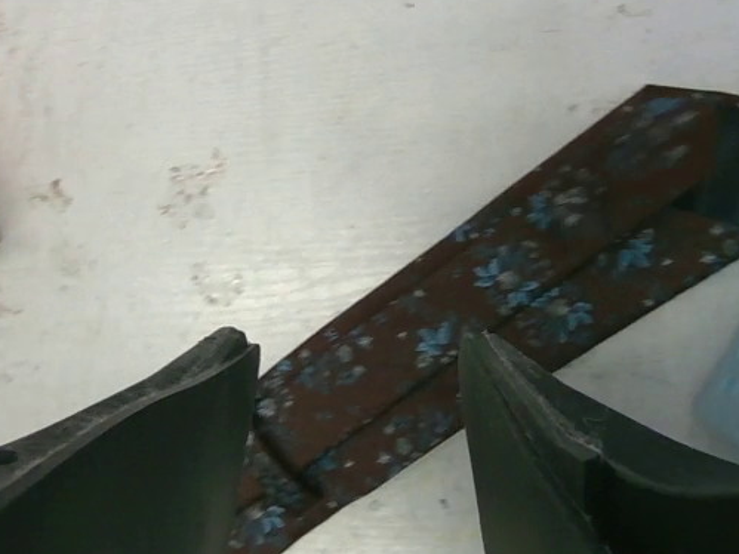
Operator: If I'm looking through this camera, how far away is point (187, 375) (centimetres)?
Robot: 11cm.
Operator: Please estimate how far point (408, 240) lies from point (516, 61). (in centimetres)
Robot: 9cm.
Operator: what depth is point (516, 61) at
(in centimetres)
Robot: 28cm.
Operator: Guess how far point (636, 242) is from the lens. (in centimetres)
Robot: 26cm.
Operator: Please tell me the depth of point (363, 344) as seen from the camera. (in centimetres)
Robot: 27cm.
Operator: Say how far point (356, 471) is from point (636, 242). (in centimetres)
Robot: 15cm.
